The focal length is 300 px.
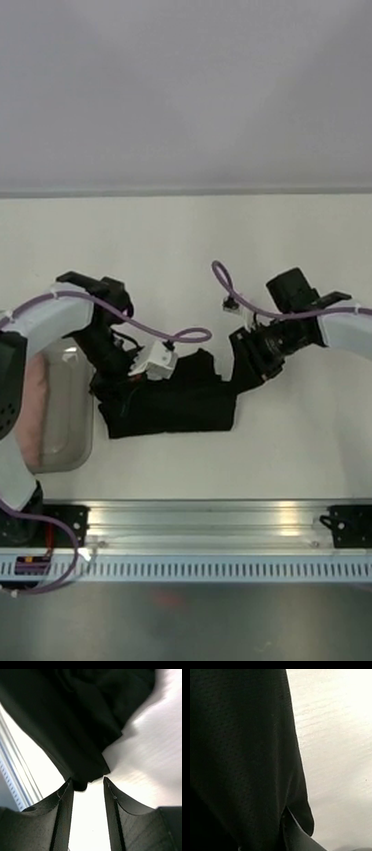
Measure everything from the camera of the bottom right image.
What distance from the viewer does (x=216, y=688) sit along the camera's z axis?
106 millimetres

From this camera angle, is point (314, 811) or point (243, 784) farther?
point (314, 811)

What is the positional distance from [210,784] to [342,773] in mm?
131

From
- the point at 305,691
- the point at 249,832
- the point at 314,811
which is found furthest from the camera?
the point at 314,811

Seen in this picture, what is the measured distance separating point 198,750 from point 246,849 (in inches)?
1.49

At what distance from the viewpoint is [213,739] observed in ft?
0.341

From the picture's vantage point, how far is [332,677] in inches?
7.67

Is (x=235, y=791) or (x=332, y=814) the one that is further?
(x=332, y=814)

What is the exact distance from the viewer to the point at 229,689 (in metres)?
0.108

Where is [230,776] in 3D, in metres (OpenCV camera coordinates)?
(-0.017, 0.006, 0.104)

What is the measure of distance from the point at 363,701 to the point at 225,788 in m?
0.139

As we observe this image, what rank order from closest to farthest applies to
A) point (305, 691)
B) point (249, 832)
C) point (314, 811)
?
point (249, 832) → point (305, 691) → point (314, 811)

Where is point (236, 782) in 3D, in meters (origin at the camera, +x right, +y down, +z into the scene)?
(-0.015, 0.008, 0.104)

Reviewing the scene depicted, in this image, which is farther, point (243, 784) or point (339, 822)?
point (339, 822)

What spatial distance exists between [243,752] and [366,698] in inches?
5.20

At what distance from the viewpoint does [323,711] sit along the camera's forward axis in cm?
19.8

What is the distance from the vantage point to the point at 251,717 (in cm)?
11.1

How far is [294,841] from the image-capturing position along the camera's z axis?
100 millimetres

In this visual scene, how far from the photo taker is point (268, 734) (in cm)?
11.5

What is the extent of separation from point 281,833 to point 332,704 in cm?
11.5

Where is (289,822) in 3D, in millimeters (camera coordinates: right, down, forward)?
(3, 25, 120)

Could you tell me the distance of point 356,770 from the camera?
222 mm

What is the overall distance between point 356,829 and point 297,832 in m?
0.141
